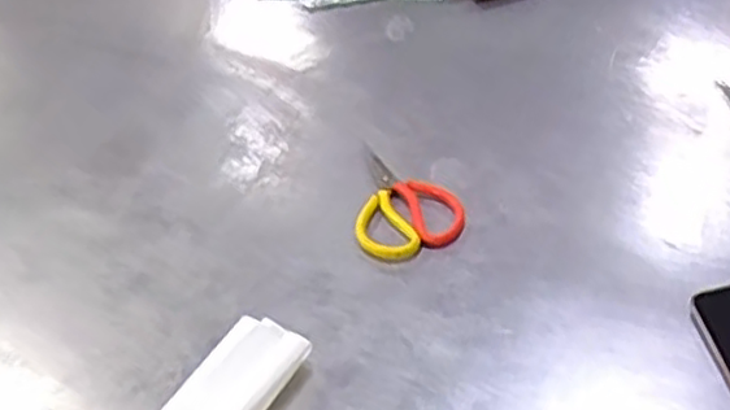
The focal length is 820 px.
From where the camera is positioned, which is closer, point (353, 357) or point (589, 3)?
point (353, 357)

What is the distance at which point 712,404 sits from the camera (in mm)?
574

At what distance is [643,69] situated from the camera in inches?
38.07

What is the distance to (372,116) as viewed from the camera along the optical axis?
3.121 feet

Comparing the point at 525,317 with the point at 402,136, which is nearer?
the point at 525,317

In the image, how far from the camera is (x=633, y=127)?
2.874ft

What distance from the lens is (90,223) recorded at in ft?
2.99

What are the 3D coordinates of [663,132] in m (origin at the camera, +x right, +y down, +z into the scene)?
(0.323, -0.079, 0.855)

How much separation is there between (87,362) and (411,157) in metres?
0.37

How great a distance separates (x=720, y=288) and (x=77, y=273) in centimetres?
60.5

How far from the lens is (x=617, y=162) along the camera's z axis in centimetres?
83.1

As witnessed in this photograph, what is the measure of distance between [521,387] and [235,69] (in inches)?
26.67

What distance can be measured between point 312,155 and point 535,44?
32.7cm

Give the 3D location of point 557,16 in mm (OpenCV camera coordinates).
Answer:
(262, -257, 1095)

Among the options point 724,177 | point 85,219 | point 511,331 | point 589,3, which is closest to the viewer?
point 511,331

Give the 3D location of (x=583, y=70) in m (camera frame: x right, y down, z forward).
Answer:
(0.266, -0.165, 0.977)

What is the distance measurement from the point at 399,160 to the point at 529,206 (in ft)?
0.57

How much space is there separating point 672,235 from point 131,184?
1.921ft

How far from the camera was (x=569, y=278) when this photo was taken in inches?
27.89

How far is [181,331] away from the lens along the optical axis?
2.482ft

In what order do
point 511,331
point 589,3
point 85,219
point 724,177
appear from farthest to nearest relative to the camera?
point 589,3, point 85,219, point 724,177, point 511,331

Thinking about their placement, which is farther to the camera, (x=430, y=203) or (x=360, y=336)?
(x=430, y=203)

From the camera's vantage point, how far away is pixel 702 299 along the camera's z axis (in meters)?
0.64
